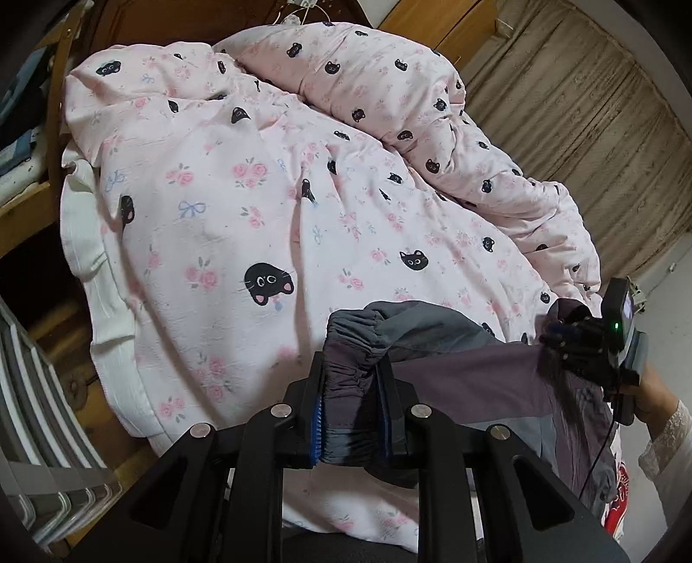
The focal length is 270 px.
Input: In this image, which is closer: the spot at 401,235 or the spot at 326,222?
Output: That would be the spot at 326,222.
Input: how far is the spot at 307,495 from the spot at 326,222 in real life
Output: About 19.7 cm.
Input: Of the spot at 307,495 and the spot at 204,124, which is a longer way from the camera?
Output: The spot at 204,124 lies farther out.
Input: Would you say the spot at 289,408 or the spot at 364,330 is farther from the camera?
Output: It's the spot at 364,330.
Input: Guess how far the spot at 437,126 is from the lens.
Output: Roughly 43.8 cm.
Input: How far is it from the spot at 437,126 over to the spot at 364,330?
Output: approx 50.2 cm
